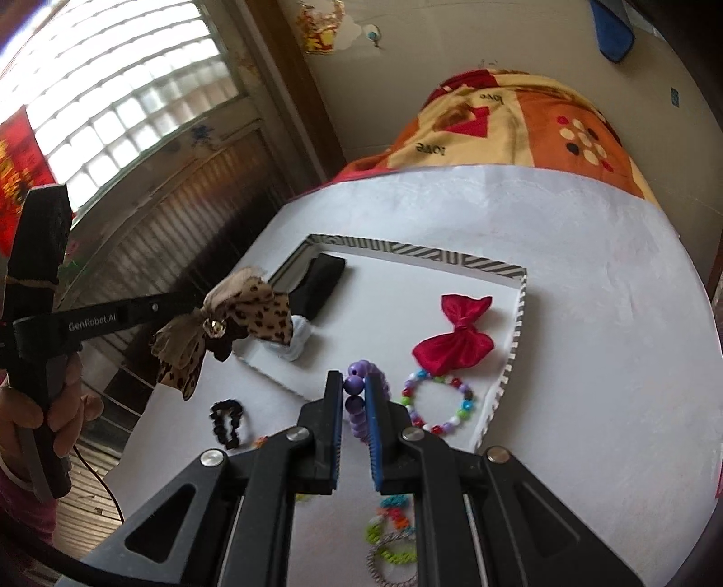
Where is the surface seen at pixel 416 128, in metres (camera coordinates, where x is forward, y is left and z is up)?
(0.511, -0.151, 0.403)

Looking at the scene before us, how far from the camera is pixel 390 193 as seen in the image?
1.423 feet

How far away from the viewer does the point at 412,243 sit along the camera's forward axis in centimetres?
38.7

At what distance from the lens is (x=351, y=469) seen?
0.763 feet

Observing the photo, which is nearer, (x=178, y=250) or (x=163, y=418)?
(x=163, y=418)

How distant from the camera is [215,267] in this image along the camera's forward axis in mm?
585

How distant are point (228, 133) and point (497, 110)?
59.5 cm

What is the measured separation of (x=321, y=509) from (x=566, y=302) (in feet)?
1.163

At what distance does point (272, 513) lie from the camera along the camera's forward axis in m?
0.048

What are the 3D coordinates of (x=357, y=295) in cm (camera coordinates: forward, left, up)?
(36.9, -1.1, 1.6)

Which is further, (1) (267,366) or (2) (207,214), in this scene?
(2) (207,214)

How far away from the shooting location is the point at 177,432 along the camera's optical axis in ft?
1.032

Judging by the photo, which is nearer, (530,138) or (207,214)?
(530,138)

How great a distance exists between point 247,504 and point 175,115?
661 mm

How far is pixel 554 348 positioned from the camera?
0.774ft

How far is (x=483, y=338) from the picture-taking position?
0.240m

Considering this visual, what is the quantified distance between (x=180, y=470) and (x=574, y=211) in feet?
2.163

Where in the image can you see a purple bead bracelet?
(358, 401)

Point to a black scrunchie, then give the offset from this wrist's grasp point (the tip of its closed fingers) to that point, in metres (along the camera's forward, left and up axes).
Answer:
(228,422), offset (0.173, 0.151, -0.107)

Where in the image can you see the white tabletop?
(588,271)

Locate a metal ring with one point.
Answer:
(393, 542)
